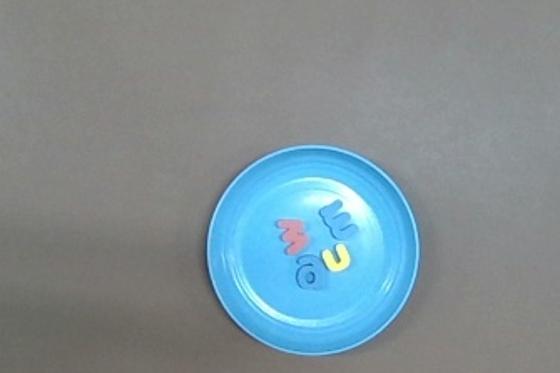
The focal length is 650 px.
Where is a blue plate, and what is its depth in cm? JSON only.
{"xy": [311, 245], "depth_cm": 62.1}
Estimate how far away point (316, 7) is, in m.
0.607
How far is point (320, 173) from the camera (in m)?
0.615
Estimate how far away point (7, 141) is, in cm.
62.1
